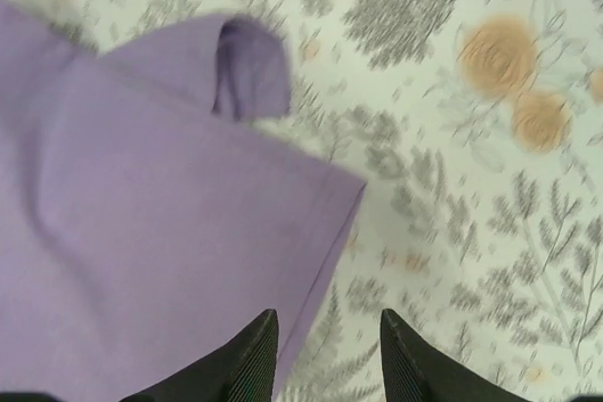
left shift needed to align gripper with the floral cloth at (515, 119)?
no
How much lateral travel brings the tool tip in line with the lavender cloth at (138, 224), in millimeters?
I'd say 116 mm to the left.
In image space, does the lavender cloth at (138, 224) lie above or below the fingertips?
In the camera image, the lavender cloth at (138, 224) is above the fingertips.
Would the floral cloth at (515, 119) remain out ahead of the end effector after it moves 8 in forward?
no
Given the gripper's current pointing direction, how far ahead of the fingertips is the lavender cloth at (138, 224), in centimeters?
10.8 cm forward.
